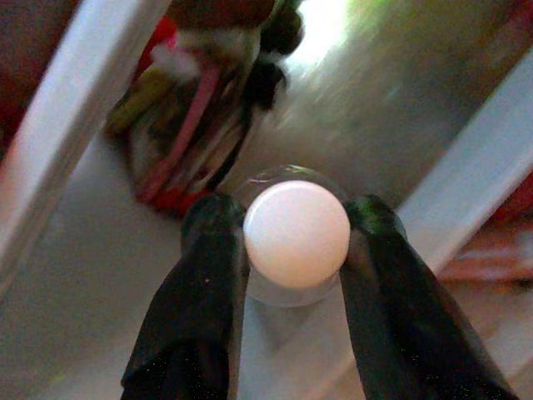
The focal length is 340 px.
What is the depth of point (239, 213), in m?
0.086
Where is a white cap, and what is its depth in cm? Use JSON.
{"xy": [296, 224], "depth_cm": 8.3}
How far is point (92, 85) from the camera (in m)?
0.084
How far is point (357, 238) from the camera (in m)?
0.079
